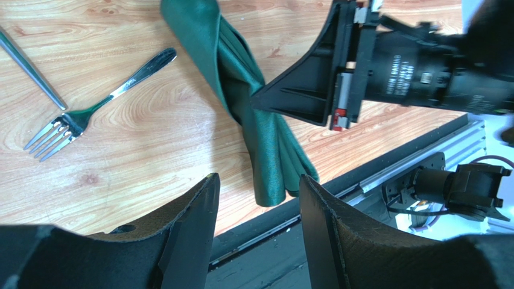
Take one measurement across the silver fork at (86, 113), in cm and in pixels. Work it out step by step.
Real size ≈ 16.6 cm
Edge pixels: (29, 153), (176, 53)
Size in pixels = √((176 - 29)² + (153 - 53)²) = 178 px
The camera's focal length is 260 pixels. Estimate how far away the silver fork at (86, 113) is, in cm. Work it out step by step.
Depth = focal length · real size / size in pixels = 260 · 16.6 / 178 = 24.2 cm
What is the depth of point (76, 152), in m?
0.249
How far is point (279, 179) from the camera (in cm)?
27.6
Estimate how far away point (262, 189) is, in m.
0.278
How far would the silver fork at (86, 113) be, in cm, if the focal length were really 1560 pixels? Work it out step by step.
Depth = focal length · real size / size in pixels = 1560 · 16.6 / 178 = 145.5 cm
